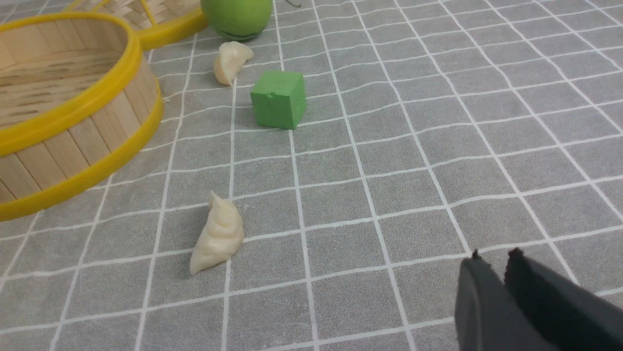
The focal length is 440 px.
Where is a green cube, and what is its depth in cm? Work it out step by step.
Position in the image: (278, 93)
Edge pixels: (276, 127), (280, 71)
Apparent size = sqrt((280 - 276)**2 + (127 - 71)**2) = 56 px
Physical size ~ 4.5 cm
Depth = focal length * physical size / apparent size = 440 * 4.5 / 56 = 35.4 cm
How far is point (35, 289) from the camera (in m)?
0.281
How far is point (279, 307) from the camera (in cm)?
25.1
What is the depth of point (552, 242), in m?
0.259
